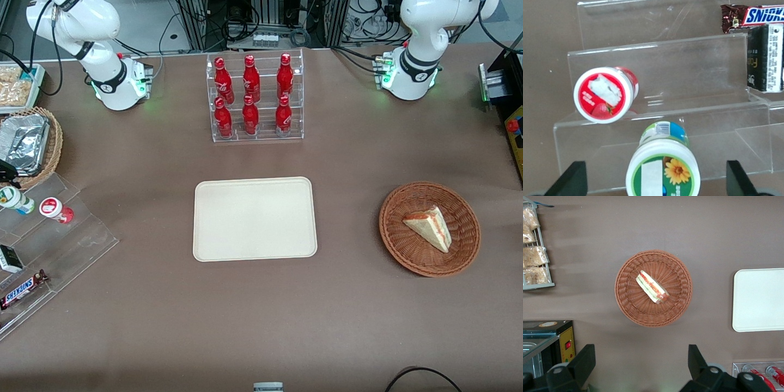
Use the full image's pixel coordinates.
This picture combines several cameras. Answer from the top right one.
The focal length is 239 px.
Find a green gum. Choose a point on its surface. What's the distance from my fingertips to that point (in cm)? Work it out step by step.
Where the fingertips would meet: at (657, 163), depth ~ 15.5 cm
Green gum: at (663, 178), depth ~ 16.9 cm
Forward = object depth - fingertip depth = 16.9 - 15.5 = 1.4 cm
Right of the fingertips ~ 0.3 cm
Down from the fingertips ~ 1.6 cm
Distance = sqrt(forward**2 + right**2 + down**2) = sqrt(1.4**2 + 0.3**2 + 1.6**2) = 2.1 cm
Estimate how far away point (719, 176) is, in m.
0.262
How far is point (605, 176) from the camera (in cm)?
25.6
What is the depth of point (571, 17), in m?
0.387
